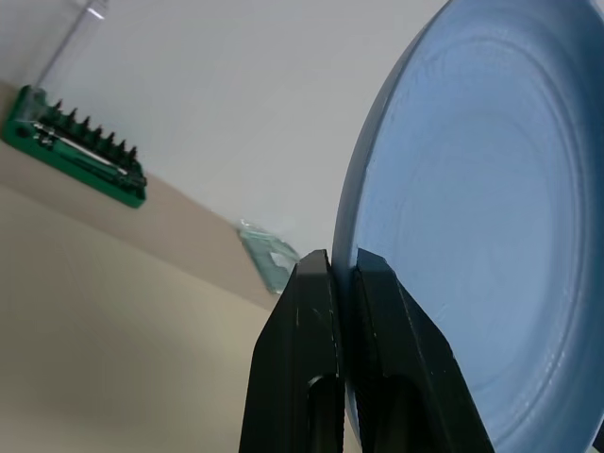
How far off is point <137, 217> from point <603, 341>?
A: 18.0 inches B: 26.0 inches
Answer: A
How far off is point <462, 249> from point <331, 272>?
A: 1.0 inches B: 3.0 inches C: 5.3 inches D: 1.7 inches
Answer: B
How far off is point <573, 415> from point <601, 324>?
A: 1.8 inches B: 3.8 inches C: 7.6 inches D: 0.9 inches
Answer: A
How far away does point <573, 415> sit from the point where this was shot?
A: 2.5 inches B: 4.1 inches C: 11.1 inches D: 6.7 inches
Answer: D
